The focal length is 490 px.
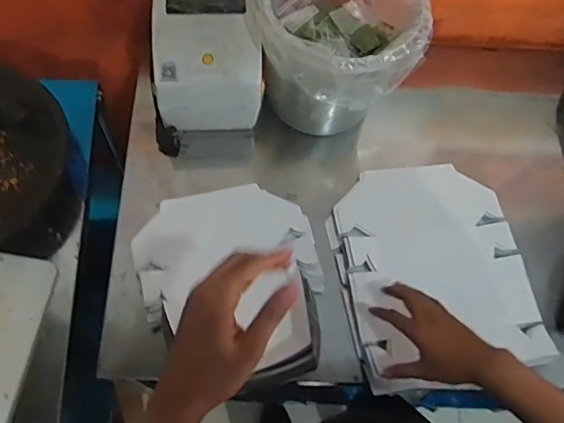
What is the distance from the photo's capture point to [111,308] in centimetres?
74.5

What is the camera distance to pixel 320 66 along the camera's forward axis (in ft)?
2.31

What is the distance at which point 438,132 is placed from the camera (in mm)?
1372

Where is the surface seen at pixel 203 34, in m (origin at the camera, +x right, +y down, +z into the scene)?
(-0.121, -0.272, 0.750)

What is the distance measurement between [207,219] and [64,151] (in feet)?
0.88

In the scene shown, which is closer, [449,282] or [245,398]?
[449,282]

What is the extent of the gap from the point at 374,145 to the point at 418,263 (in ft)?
2.24

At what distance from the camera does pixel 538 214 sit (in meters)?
1.42

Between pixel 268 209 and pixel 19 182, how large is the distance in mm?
399

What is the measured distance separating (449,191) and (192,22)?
509 millimetres

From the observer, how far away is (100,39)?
104.0 centimetres

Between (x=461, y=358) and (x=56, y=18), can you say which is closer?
(x=461, y=358)

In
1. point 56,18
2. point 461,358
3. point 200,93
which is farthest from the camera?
point 56,18

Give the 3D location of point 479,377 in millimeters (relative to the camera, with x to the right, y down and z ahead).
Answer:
(237, 199, 610)

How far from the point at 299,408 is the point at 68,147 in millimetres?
971

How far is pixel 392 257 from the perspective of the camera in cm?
82.5

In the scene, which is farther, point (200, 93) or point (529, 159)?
point (529, 159)

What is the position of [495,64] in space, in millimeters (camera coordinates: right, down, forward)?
(472, -326, 1123)

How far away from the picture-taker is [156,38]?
2.476ft

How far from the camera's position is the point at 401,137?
1.41m

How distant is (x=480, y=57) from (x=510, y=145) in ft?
1.26

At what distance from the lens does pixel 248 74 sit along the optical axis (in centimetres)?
78.1

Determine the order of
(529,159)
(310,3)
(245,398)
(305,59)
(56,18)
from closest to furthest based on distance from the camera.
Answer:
1. (305,59)
2. (310,3)
3. (56,18)
4. (245,398)
5. (529,159)
